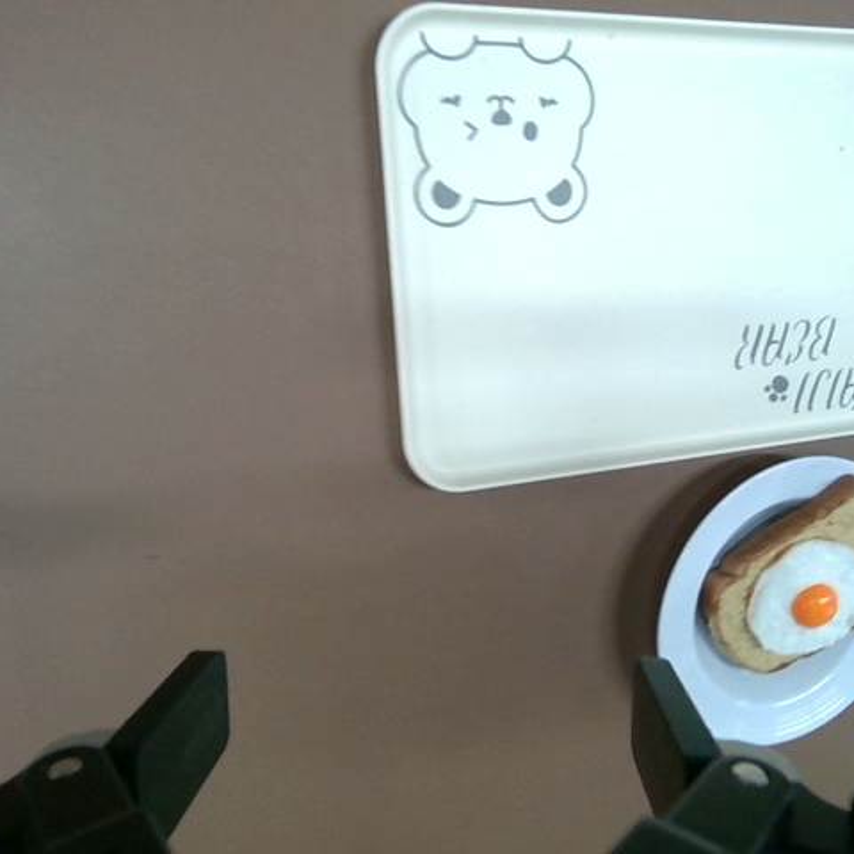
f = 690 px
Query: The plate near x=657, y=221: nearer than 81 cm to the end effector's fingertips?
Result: Yes.
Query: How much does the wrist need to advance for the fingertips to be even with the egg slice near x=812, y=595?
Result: Estimated 30 cm.
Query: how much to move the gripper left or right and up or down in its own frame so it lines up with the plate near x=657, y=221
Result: It's 12 cm right and 17 cm up.
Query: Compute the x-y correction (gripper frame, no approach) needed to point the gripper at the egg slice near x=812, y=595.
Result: Go 24 cm right and 7 cm down.
